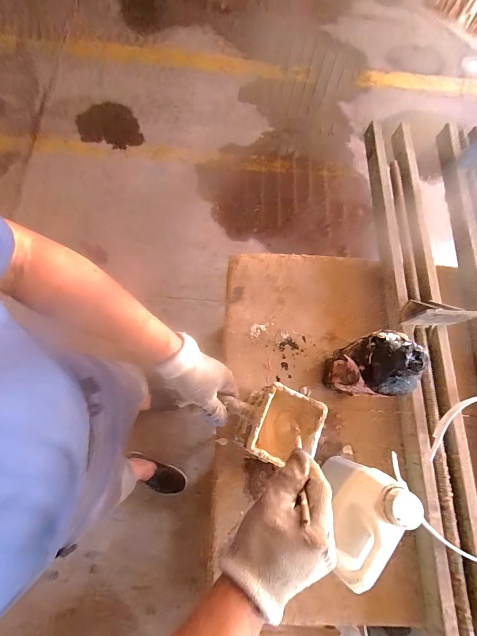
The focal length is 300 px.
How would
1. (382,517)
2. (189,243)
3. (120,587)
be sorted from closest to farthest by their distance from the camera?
(382,517) < (120,587) < (189,243)

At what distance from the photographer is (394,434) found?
0.64 metres

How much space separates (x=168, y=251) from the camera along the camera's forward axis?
4.949 ft

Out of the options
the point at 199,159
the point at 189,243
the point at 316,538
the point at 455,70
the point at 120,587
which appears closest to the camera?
the point at 316,538

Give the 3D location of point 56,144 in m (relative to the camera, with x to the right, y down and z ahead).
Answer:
(-1.020, -0.971, 1.651)

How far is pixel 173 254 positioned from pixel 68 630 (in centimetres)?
154.6

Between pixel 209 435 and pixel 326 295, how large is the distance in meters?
0.90

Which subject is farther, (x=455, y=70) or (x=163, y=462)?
(x=455, y=70)

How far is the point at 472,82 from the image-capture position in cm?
184.1

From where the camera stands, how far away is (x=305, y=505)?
0.30m

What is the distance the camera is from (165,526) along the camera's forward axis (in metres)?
1.18

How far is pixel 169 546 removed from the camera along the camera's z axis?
113.4cm

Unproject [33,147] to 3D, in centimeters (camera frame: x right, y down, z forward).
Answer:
(-112.6, -93.8, 162.6)

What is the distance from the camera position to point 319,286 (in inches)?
28.57

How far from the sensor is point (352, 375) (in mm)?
514

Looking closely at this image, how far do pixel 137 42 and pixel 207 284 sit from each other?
5.519ft

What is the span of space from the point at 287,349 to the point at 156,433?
941 millimetres

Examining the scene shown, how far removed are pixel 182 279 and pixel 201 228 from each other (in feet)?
1.09

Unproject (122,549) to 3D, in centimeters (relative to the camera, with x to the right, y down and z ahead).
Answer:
(-44.4, 88.7, 113.4)

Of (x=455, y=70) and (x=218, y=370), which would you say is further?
(x=455, y=70)

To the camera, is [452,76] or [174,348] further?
[452,76]

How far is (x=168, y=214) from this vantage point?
1.60 metres

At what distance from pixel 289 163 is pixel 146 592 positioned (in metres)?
2.14
